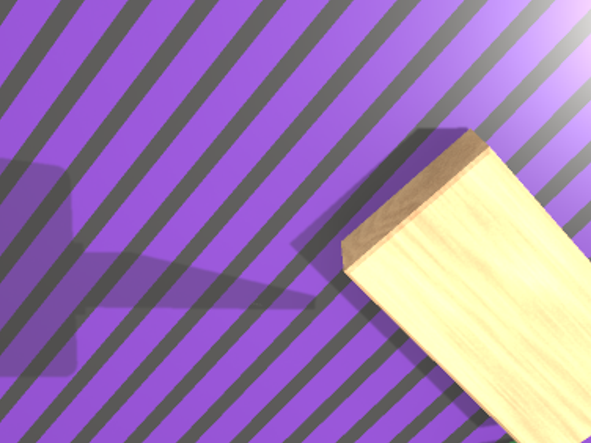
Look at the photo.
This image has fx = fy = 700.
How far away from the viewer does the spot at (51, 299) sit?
204mm.

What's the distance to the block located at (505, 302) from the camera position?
175mm.

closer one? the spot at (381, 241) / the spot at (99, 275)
The spot at (381, 241).

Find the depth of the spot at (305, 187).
191mm.

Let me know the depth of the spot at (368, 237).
180mm.

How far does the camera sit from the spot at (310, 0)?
176mm.

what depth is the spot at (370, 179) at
190mm.

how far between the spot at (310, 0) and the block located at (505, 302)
90mm.

